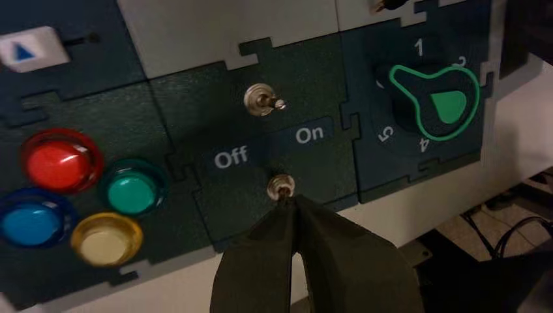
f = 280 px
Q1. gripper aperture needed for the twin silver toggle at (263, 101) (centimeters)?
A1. 1.7 centimeters

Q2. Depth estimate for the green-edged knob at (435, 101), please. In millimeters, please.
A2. 153 millimeters

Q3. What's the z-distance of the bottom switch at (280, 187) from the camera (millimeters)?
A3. 166 millimeters

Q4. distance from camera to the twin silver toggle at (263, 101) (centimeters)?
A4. 14.4 centimeters

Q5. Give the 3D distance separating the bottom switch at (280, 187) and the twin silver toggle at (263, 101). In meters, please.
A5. 0.052 meters

